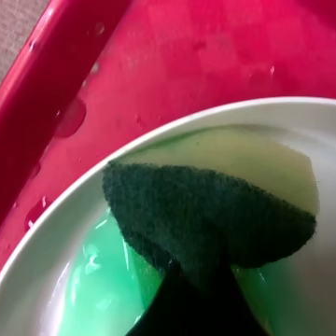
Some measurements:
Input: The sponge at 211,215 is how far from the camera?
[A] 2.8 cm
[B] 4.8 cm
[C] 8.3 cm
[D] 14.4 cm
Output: [C] 8.3 cm
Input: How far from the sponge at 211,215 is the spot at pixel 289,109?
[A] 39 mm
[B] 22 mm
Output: [A] 39 mm
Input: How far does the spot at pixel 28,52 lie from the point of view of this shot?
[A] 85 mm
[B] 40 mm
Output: [A] 85 mm
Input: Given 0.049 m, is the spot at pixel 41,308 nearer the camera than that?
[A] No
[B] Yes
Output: [A] No
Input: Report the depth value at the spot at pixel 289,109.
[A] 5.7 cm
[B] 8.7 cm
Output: [B] 8.7 cm
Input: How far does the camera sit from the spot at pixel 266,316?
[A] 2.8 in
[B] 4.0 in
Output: [B] 4.0 in
